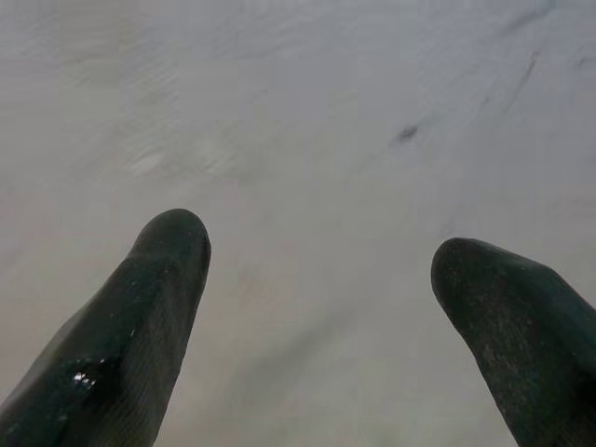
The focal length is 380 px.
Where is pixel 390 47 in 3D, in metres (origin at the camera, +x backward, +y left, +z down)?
(-0.199, -0.048, -0.091)

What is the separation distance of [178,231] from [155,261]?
0.051 feet

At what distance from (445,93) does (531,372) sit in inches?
7.20

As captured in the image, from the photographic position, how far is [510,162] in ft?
0.793

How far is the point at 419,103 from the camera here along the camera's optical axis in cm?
21.7

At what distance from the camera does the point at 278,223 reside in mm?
258

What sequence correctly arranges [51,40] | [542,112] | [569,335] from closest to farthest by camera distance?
[569,335], [51,40], [542,112]

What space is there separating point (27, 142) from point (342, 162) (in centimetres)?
18.2

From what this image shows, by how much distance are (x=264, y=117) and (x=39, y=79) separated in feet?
0.385

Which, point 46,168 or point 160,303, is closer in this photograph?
point 160,303

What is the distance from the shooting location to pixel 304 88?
209mm

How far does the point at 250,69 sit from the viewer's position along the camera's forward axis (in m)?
0.201

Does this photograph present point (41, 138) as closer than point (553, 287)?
No

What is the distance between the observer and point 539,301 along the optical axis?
0.068 metres

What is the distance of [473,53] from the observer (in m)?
0.203

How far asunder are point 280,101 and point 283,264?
0.389ft

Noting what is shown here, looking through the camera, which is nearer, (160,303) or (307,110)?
(160,303)

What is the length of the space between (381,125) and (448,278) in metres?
0.144

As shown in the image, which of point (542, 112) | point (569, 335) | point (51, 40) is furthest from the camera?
point (542, 112)

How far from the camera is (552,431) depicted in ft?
0.206

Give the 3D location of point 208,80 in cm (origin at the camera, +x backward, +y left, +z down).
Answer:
(-20.3, 4.8, -7.4)

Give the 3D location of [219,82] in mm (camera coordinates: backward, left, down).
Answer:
(-204, 43, -74)

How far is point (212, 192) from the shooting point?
24.0 centimetres
